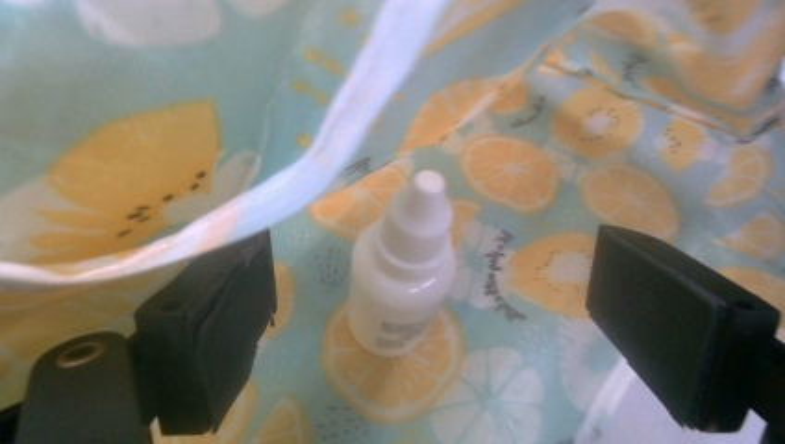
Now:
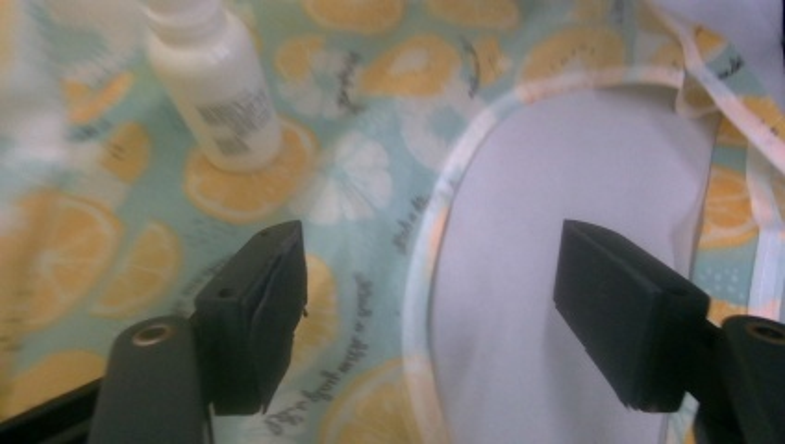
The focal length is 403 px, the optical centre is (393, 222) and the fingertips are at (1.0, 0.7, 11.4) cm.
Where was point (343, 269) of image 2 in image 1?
out of view
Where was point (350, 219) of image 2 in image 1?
out of view
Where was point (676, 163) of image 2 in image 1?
out of view
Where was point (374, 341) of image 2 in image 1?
out of view
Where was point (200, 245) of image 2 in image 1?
[330, 438]
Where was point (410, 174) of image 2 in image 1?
[560, 414]
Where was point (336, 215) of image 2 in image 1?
out of view
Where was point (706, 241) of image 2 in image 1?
out of view
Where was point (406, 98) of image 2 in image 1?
[567, 321]
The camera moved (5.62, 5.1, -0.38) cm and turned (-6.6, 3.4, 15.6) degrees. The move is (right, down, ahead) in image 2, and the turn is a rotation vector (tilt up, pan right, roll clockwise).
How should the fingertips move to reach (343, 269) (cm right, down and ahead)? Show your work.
Match in image 1: out of view, so can't triangulate
Depth ≈ 12.8 cm
Right of the camera = (x - centre x) · depth / focal length = (343 - 393) · 12.8 / 403 = -1.6 cm
Down from the camera = (y - centre y) · depth / focal length = (269 - 222) · 12.8 / 403 = 1.5 cm
Offset = (right, down, depth) - fingertips = (-1.6, 1.5, 12.8) - (1.0, 0.7, 11.4) = (-2.6, 0.8, 1.4) cm
Between the fingers? maybe
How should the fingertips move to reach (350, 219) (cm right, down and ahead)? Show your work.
Match in image 1: out of view, so can't triangulate
Depth ≈ 13.7 cm
Right of the camera = (x - centre x) · depth / focal length = (350 - 393) · 13.7 / 403 = -1.5 cm
Down from the camera = (y - centre y) · depth / focal length = (219 - 222) · 13.7 / 403 = -0.1 cm
Offset = (right, down, depth) - fingertips = (-1.5, -0.1, 13.7) - (1.0, 0.7, 11.4) = (-2.5, -0.8, 2.3) cm
Between the fingers? no
